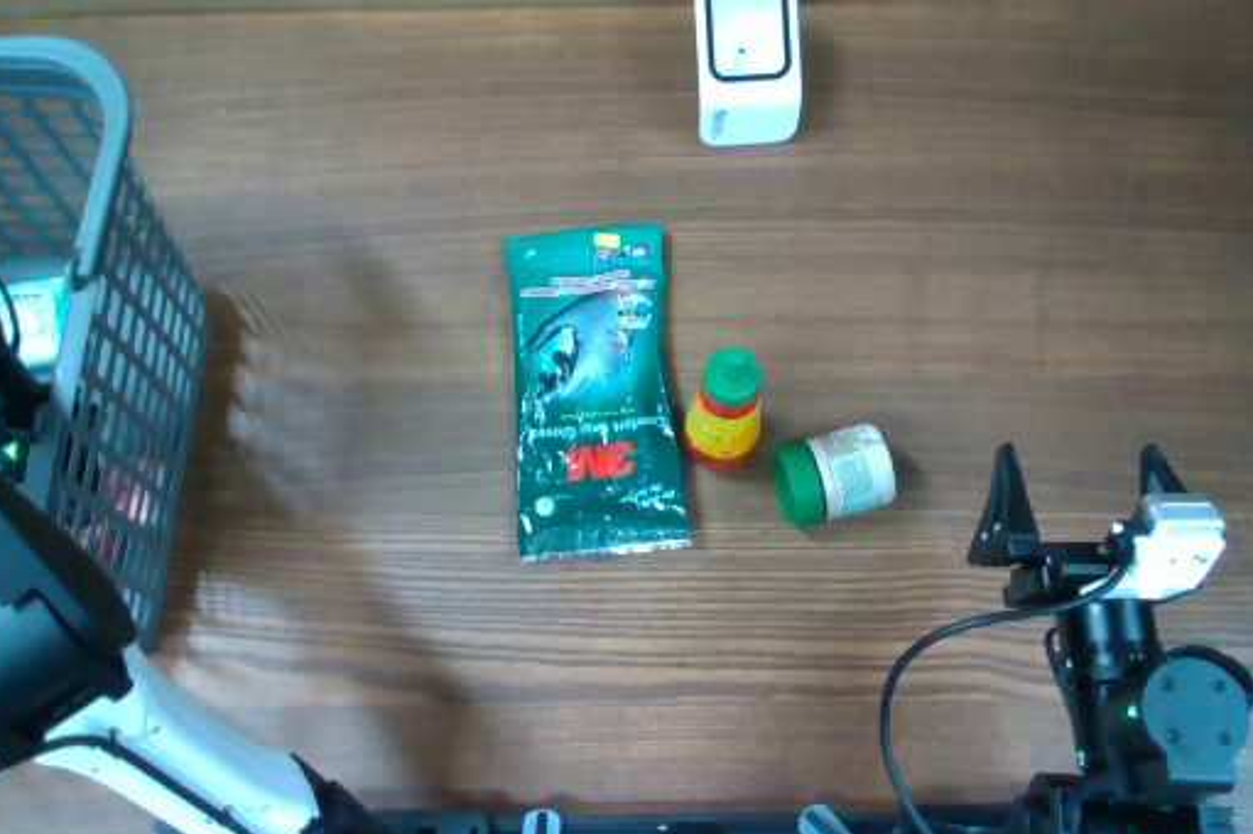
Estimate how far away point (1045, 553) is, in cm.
67.5
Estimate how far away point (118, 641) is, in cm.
51.2
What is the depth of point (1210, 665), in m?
0.590
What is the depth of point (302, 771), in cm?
70.8
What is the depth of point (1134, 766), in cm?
61.5
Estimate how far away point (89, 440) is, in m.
0.805
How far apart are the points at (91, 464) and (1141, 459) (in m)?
0.727
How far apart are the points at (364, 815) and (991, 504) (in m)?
0.462
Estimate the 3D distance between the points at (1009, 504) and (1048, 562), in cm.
4.3
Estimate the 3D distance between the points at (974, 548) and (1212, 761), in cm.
19.8
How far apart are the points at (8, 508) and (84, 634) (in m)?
0.064
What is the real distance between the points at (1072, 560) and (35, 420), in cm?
66.9
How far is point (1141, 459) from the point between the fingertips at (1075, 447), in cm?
4.8
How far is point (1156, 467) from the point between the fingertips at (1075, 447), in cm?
5.1
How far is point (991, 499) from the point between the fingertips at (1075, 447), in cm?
6.7
